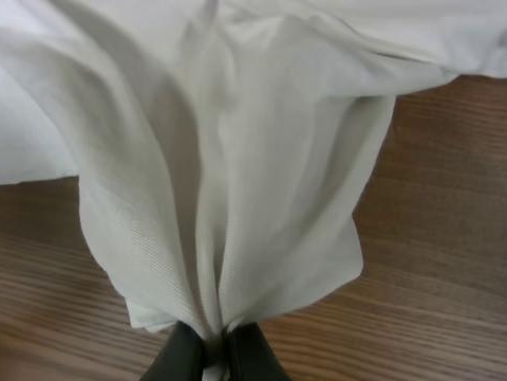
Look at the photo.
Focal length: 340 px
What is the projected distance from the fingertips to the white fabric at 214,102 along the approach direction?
20.0 cm
